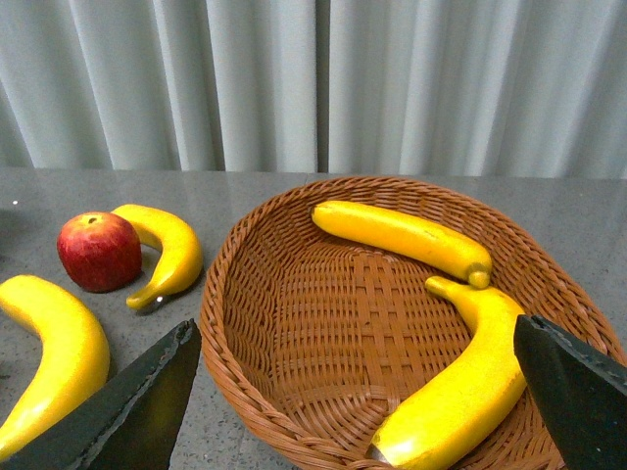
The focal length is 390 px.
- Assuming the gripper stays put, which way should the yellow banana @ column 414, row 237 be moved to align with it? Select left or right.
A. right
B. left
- B
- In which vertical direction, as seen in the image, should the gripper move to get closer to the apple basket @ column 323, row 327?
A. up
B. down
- B
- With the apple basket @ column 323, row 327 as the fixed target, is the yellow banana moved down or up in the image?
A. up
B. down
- B
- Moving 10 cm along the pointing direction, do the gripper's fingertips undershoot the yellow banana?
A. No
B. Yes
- B
